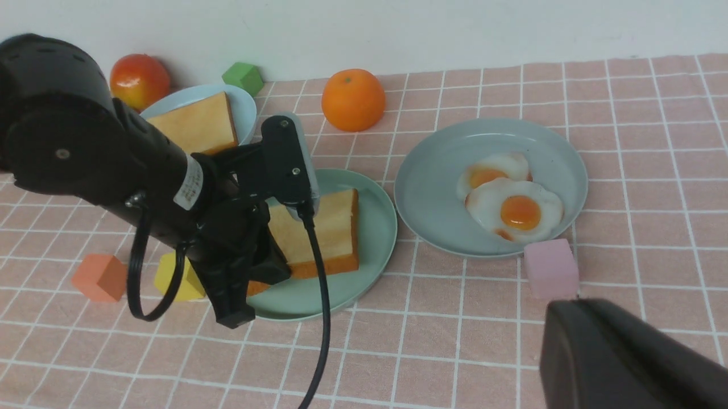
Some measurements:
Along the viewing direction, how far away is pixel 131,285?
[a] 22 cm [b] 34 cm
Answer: [b] 34 cm
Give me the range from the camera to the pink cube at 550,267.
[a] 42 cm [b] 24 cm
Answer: [a] 42 cm
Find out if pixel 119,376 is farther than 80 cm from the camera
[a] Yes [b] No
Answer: [b] No
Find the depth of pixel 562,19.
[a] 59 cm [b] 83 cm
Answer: [a] 59 cm
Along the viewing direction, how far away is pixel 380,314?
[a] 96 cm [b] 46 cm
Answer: [b] 46 cm
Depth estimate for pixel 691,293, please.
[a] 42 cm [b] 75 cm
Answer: [a] 42 cm
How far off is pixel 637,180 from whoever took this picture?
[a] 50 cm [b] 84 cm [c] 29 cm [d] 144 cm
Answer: [a] 50 cm
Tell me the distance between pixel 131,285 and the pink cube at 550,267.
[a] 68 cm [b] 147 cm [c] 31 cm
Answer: [c] 31 cm
